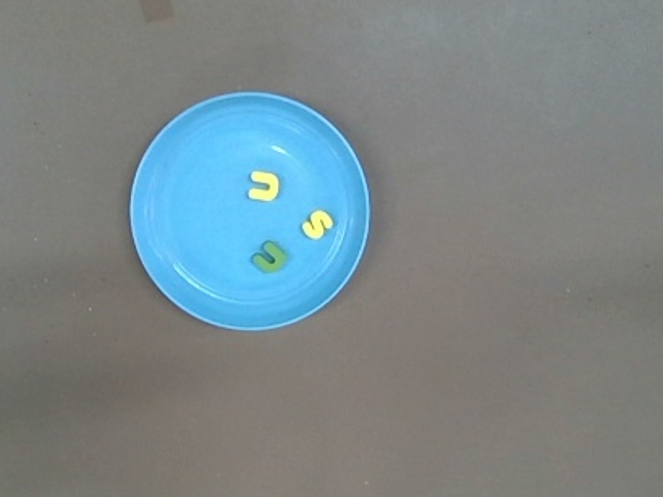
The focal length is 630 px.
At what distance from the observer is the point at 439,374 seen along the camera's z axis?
59.4cm

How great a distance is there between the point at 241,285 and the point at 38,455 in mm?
257

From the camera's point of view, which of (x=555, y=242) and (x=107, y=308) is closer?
(x=107, y=308)

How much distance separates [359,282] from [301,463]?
0.186 metres

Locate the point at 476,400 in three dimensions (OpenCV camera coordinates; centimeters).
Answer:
(13.7, 14.5, 60.4)

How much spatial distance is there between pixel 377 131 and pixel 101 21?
243 mm

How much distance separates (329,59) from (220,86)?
3.62 inches

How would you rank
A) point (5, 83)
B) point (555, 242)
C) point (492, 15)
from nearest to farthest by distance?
point (5, 83), point (492, 15), point (555, 242)

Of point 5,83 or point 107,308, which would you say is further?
point 107,308

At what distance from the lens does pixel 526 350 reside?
1.968 ft

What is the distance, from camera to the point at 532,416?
614 mm

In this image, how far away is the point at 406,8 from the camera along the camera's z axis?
20.76 inches

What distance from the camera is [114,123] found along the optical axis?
51.2 cm

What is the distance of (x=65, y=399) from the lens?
0.551 m

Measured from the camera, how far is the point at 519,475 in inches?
24.64

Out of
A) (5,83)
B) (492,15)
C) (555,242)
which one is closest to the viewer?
(5,83)

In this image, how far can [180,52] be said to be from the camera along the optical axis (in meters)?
0.509

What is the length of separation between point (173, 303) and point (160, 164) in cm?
12.4

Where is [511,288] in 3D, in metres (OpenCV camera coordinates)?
(0.162, 0.037, 0.586)

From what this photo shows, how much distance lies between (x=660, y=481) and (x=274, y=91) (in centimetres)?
53.8

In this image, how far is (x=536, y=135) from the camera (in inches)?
22.10

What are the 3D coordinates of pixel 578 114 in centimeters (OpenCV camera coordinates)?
(20.9, -11.4, 56.3)

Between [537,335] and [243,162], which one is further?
[537,335]
